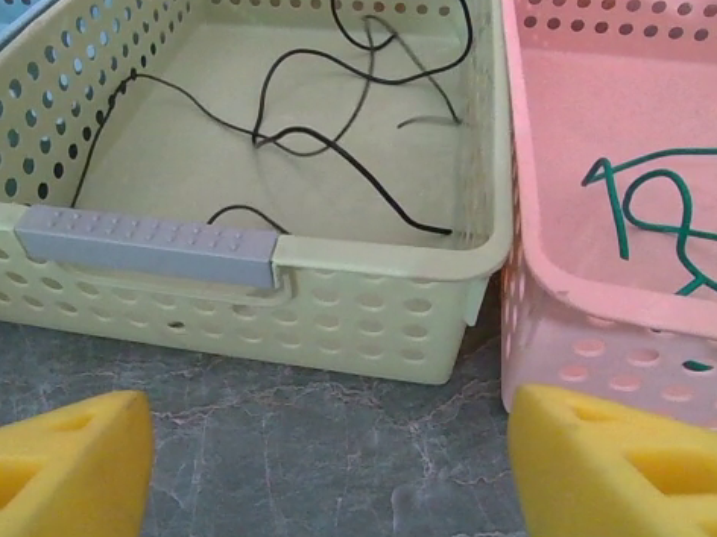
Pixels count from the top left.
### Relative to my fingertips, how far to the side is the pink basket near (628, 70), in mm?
The sideways correction needed to align the end effector with the pink basket near (628, 70) is 190 millimetres to the right.

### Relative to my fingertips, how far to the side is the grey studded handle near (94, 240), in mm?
The sideways correction needed to align the end effector with the grey studded handle near (94, 240) is 67 millimetres to the left.

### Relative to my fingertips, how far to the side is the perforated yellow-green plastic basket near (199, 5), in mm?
The sideways correction needed to align the end effector with the perforated yellow-green plastic basket near (199, 5) is 91 millimetres to the left.

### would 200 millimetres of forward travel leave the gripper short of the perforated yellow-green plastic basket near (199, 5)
yes

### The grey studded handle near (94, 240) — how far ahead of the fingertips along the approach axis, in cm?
In the pointing direction, the distance still to close between the jaws and the grey studded handle near (94, 240) is 7.8 centimetres.

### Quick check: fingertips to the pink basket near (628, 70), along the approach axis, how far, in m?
The pink basket near (628, 70) lies ahead of the gripper tips, along the gripper axis, by 0.298 metres.

